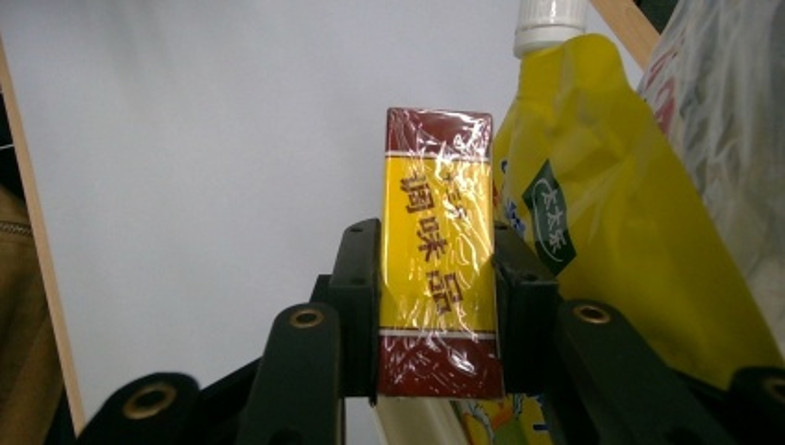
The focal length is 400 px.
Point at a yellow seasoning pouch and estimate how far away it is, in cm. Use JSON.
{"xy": [437, 314], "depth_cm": 8.3}
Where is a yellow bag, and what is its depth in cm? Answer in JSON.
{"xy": [598, 199], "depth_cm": 9.5}
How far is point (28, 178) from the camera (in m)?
0.284
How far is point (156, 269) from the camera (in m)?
0.263
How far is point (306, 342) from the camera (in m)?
0.064
